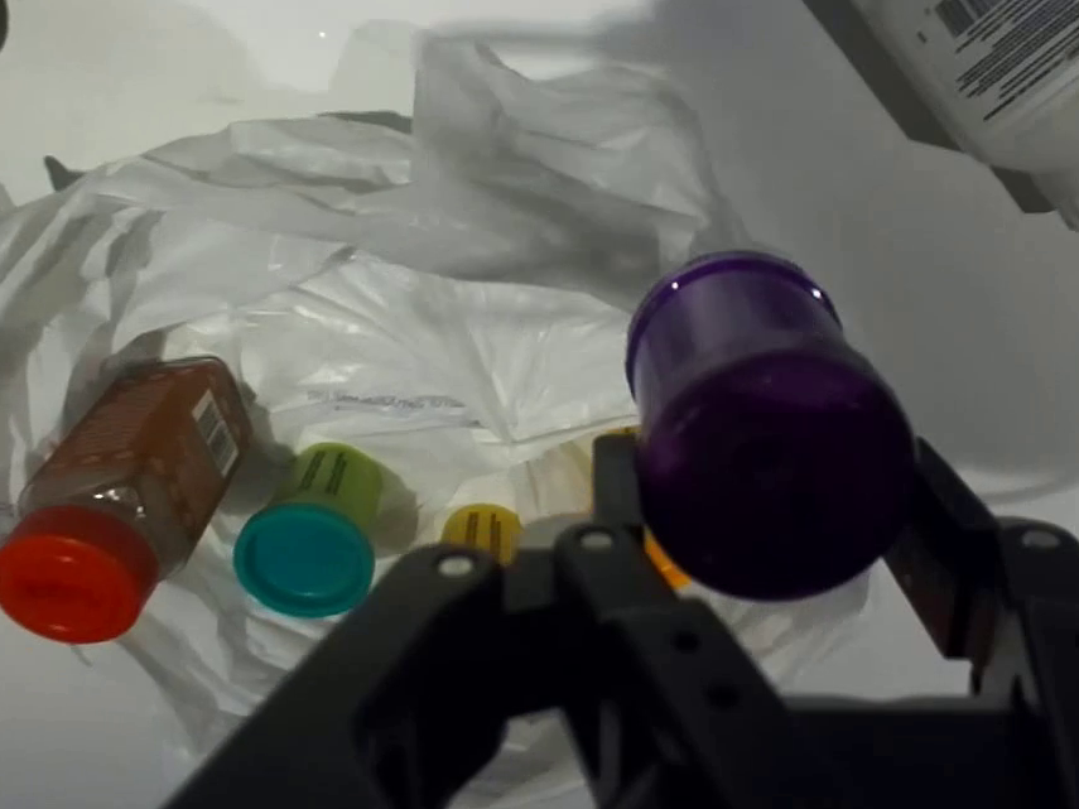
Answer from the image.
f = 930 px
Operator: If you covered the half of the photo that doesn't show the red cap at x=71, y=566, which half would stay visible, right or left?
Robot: left
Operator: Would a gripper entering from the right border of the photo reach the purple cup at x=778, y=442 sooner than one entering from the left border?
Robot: yes
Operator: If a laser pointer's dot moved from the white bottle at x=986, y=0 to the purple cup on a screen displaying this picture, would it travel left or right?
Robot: left
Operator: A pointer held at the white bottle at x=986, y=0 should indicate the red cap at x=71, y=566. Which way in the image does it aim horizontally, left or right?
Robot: left
